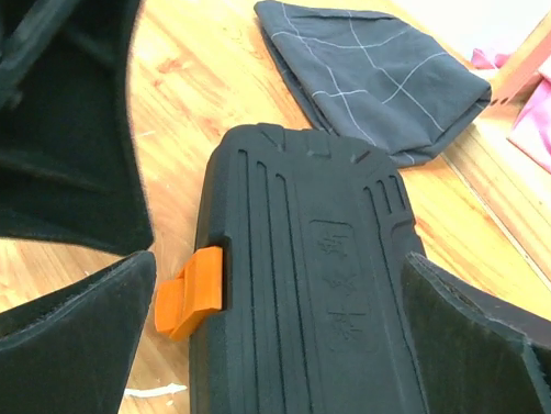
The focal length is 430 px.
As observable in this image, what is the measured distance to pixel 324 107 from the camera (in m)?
0.388

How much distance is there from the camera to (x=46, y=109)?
0.121m

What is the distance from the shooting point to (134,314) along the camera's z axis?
0.135m

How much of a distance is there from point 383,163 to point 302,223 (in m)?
0.094

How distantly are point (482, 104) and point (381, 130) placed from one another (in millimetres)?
95

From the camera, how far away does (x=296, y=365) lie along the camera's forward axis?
0.199 m

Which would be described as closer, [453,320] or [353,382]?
[453,320]

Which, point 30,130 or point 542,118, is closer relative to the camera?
point 30,130

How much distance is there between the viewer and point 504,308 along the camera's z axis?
0.092 metres

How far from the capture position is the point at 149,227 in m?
0.167

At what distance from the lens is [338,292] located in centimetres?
23.0

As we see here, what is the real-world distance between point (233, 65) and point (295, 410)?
34.2 cm

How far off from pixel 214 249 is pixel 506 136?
1.402 ft

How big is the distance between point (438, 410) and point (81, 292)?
0.096 meters

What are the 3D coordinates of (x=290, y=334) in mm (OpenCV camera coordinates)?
(7, 62, 207)

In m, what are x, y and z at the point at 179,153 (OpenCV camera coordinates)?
(-0.076, -0.043, 0.344)

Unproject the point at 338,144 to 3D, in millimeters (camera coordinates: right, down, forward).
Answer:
(45, -45, 305)

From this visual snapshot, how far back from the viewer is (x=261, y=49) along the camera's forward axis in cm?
46.4

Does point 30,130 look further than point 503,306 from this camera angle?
Yes

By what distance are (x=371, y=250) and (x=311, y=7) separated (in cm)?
36.9

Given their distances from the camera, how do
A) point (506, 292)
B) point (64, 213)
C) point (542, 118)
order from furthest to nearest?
point (542, 118) > point (506, 292) > point (64, 213)

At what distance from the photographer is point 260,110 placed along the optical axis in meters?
0.404

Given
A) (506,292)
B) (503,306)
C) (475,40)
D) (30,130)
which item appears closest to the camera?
(503,306)
